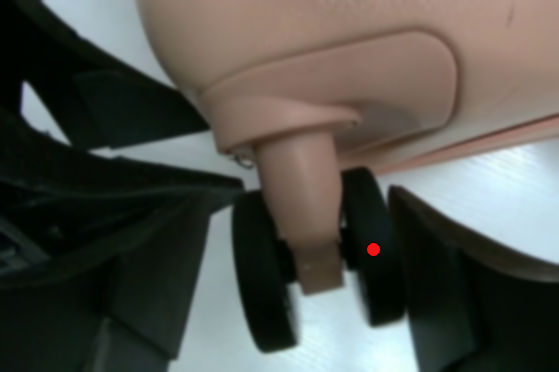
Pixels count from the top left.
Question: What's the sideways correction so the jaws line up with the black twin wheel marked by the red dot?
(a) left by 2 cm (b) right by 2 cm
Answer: b

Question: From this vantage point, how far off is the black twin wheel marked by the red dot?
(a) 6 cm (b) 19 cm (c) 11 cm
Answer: c

